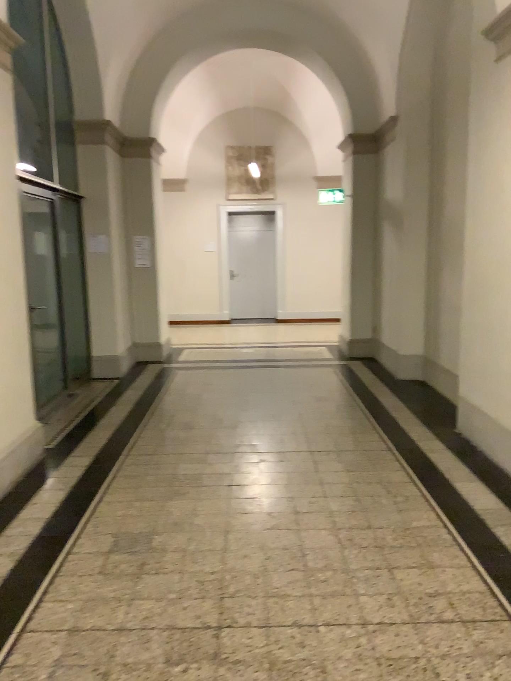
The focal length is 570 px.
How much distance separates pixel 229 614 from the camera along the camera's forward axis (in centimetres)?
241

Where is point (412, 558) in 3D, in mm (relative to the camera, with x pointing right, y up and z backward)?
(786, -1123, -2811)

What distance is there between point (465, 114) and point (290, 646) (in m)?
3.97

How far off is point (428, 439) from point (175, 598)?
262 centimetres

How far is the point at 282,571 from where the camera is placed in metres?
2.71

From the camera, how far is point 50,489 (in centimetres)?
370

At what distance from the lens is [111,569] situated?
9.01 feet

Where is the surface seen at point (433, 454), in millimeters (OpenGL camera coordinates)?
(1310, -890, -4125)

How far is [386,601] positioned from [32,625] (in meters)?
1.51

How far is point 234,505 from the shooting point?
11.2 ft

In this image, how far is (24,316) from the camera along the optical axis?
12.7 ft

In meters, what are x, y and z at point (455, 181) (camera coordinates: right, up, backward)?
(1.65, 1.25, -4.63)

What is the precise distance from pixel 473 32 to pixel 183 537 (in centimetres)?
417

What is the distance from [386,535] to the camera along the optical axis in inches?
120

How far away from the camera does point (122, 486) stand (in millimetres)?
3701

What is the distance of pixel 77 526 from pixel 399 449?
93.8 inches

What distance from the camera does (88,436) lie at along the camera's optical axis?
4734mm

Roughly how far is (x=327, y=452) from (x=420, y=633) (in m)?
2.01
